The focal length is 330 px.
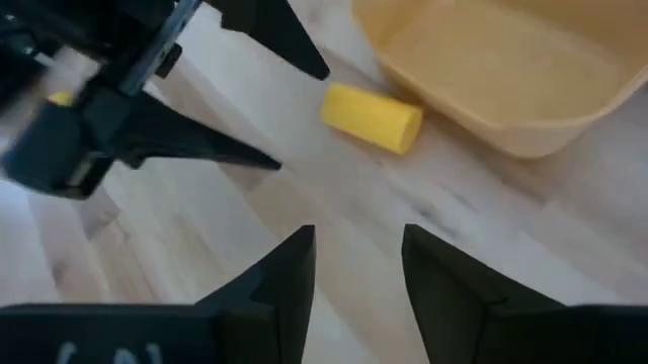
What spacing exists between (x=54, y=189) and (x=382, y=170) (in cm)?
17.3

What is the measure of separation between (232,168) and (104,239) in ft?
0.43

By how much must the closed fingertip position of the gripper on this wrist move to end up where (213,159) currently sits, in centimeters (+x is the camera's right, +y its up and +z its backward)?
(-7.1, 3.2, -6.0)

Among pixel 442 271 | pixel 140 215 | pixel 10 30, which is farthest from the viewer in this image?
pixel 10 30

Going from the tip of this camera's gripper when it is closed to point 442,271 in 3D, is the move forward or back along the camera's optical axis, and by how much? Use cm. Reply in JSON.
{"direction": "back", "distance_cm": 3.5}

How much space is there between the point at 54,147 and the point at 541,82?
0.26 metres

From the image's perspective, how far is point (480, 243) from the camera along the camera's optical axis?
0.618 ft

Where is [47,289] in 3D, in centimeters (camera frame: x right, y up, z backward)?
(-24.6, -9.1, -28.1)

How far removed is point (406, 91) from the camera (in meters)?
0.24

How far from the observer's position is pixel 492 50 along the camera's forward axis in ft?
0.73

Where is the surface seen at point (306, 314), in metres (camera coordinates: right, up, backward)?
(-0.007, -0.035, -0.089)

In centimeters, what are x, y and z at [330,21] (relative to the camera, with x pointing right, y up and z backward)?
(0.0, 14.3, -28.6)

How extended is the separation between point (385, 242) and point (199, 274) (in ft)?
0.45

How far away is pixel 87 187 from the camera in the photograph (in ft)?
0.52

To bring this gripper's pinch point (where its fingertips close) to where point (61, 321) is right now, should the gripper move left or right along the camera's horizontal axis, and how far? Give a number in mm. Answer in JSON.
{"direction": "left", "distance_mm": 40}

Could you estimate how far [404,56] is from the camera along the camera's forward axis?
0.24m

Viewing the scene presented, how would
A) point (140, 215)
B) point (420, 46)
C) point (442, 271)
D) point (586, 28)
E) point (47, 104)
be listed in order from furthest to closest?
point (140, 215)
point (420, 46)
point (586, 28)
point (47, 104)
point (442, 271)

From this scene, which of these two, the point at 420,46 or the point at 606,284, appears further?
the point at 420,46

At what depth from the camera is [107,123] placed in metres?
0.14

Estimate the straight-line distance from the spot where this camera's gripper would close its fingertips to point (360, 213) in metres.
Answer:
0.11

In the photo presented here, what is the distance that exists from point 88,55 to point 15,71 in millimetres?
367

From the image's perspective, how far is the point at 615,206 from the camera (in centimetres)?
17.4

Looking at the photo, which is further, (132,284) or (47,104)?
(132,284)

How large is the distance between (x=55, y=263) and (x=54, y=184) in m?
0.22

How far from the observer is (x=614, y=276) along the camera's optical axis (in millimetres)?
164

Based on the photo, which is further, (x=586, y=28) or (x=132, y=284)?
(x=132, y=284)

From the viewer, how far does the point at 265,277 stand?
68 millimetres
